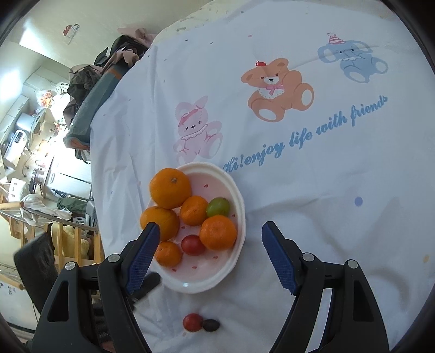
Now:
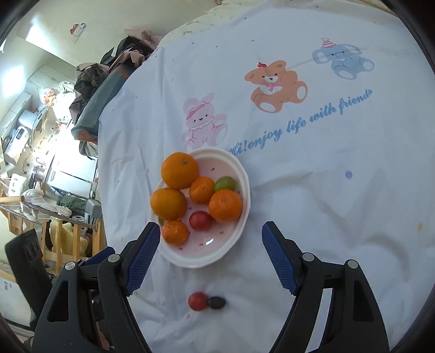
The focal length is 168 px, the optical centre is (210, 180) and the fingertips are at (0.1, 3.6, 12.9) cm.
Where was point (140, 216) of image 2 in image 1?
[133, 231]
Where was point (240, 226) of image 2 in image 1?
[235, 254]
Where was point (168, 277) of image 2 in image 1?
[163, 296]
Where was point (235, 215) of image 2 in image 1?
[229, 244]
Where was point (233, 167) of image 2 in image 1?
[228, 187]
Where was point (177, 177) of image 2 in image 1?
[167, 197]
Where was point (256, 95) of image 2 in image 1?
[255, 99]
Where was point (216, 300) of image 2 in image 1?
[211, 322]
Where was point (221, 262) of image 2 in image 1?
[215, 289]
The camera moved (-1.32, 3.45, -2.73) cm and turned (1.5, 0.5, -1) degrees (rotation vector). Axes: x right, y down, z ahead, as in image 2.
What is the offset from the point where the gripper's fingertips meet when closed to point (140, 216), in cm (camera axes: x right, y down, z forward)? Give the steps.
In image 1: (133, 231)
Lens distortion: too large to triangulate
Depth ≈ 33.1 cm
Right of the camera ≈ -15.0 cm
Down from the camera ≈ 7.7 cm
Offset = (right, down, depth) - fingertips = (-15.0, 7.7, 33.1) - (0.1, 3.6, 12.9) = (-15.1, 4.1, 20.2) cm
Between the fingers? no
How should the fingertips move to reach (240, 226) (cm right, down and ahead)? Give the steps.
In image 1: (235, 254)
Lens distortion: too large to triangulate
Depth ≈ 20.4 cm
Right of the camera ≈ 3.7 cm
Down from the camera ≈ 5.8 cm
Offset = (right, down, depth) - fingertips = (3.7, 5.8, 20.4) - (0.1, 3.6, 12.9) = (3.6, 2.2, 7.5) cm
Between the fingers? no
